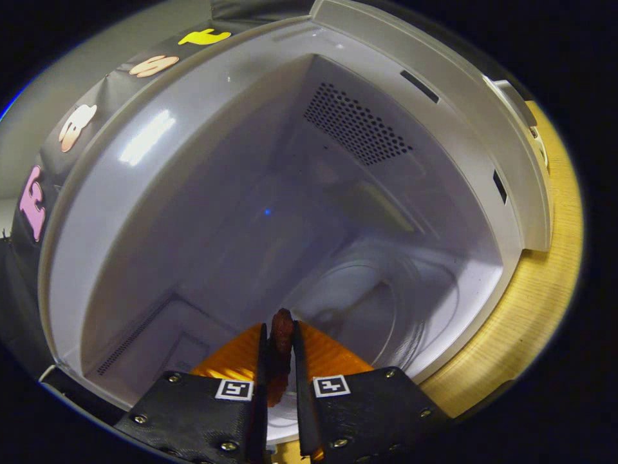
range to the point at column 178, row 95 = 2 in
the point at column 259, row 227 z-depth = 10 in
the point at column 433, row 320 vs the point at column 295, row 229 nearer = the point at column 433, row 320
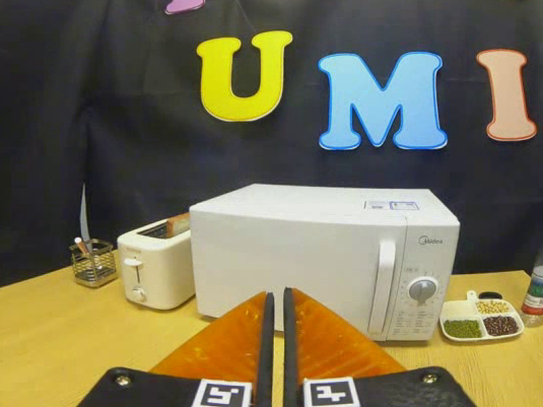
range to the white microwave at pixel column 323, row 255 = 18 in
the white toaster at pixel column 156, row 268 z-depth = 22 in
the point at column 490, row 256 vs the wooden table at pixel column 49, row 350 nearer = the wooden table at pixel column 49, row 350
